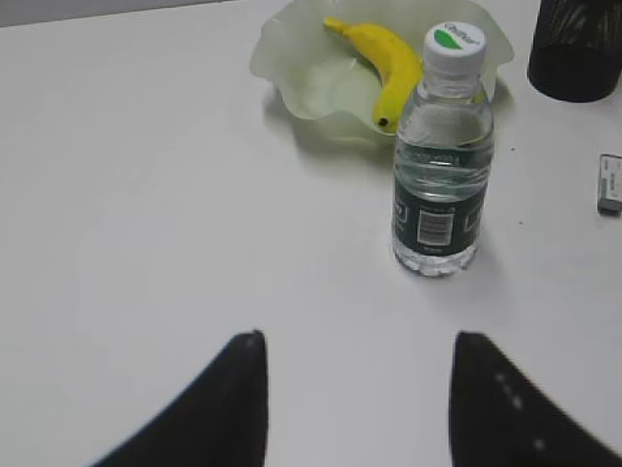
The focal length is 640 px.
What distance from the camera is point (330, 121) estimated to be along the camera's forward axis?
0.490 meters

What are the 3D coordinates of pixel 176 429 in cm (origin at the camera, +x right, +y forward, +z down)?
(-1.7, 8.6, 2.5)

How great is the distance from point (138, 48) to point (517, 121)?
14.68 inches

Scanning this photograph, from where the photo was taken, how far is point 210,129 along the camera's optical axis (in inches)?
21.71

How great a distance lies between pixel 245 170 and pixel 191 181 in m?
0.044

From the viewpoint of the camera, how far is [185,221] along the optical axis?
0.485 metres

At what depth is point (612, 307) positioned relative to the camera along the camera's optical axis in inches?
15.99

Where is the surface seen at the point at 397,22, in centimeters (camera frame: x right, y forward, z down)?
(8.1, 59.2, -19.8)

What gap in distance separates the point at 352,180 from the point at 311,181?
3.3cm

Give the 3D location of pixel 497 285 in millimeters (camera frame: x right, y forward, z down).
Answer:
(124, 424, 34)

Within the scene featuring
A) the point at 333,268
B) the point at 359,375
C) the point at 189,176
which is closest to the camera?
the point at 359,375

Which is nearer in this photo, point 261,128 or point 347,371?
point 347,371

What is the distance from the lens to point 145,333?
1.388ft

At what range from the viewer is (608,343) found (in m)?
0.390

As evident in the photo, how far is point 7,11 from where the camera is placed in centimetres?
67.8

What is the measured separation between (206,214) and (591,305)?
10.90 inches

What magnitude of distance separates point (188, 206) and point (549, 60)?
1.057ft

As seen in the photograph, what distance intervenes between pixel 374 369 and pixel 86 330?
0.188 meters

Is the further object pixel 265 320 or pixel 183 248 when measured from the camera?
pixel 183 248

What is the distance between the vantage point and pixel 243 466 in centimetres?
10.1

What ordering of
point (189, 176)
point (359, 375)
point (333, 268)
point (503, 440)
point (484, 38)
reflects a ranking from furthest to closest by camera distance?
point (189, 176) > point (333, 268) > point (359, 375) > point (484, 38) > point (503, 440)

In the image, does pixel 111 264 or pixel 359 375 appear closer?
pixel 359 375

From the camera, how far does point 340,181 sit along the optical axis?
0.498 m
